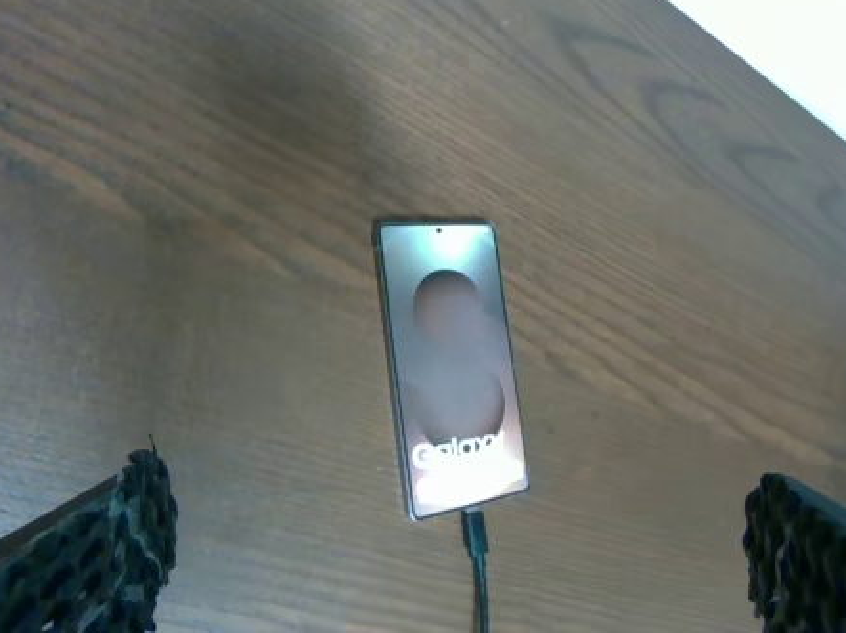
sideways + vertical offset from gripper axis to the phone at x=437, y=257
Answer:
left: 2.1 cm; down: 6.9 cm
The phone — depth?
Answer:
36.0 cm
